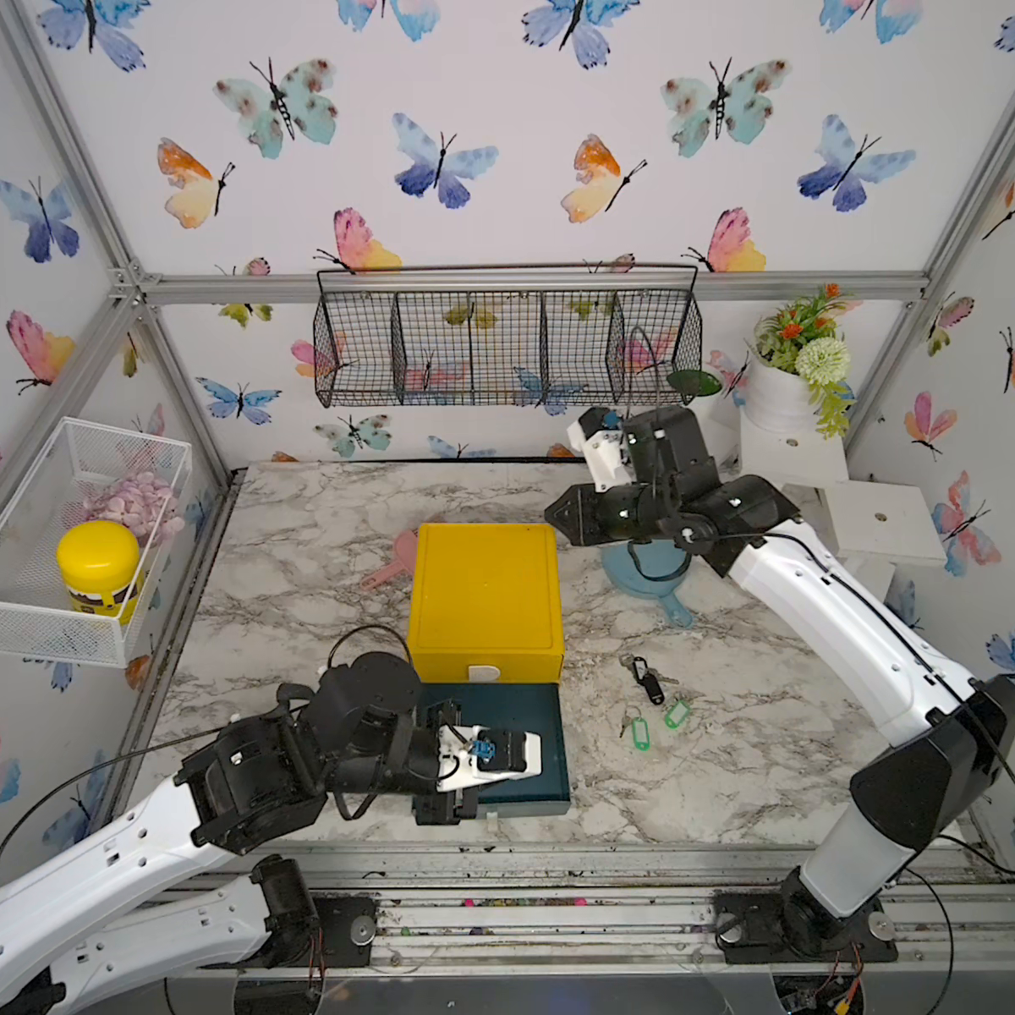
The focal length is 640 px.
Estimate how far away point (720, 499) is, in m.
0.547
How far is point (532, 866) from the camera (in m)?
0.823
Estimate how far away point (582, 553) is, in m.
1.125
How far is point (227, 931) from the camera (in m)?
0.595
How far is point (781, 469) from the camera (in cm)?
93.1
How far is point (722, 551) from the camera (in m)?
0.539
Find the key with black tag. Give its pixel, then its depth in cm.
(652, 682), 95.9 cm
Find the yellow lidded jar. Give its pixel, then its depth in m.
(100, 562), 0.642 m
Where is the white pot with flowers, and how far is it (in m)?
(798, 379), 0.867 m
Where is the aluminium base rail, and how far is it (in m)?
(445, 910), 0.783 m
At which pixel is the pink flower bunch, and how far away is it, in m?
(144, 502), 0.704 m
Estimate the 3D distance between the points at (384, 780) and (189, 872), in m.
0.146
